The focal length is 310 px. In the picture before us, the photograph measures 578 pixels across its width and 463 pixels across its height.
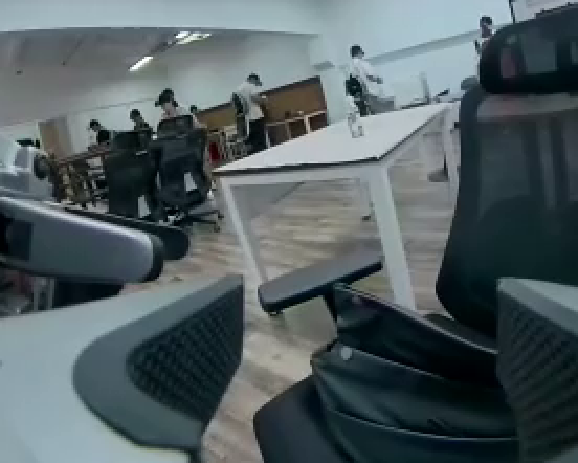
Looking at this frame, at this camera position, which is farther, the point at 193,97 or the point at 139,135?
the point at 193,97

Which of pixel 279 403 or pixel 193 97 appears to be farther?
pixel 193 97

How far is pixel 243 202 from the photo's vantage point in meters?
1.484

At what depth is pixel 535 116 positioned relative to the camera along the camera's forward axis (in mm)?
493

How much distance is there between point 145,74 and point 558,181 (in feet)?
24.056

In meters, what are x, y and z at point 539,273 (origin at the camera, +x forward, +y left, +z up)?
(0.504, -0.457, -0.114)

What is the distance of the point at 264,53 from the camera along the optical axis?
16.443ft

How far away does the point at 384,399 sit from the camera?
16.54 inches

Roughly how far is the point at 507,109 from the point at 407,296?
2.557ft

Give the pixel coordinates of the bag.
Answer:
[413, 415]

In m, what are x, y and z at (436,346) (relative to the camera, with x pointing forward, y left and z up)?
(0.359, -0.164, -0.145)

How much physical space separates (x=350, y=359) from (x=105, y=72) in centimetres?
698.9

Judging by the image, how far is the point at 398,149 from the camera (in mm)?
1033

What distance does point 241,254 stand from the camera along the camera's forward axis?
2485 millimetres

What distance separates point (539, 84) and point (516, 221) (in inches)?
11.71

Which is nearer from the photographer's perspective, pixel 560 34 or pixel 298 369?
pixel 560 34

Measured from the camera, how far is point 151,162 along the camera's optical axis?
2459 mm

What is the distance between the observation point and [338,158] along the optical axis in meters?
1.023
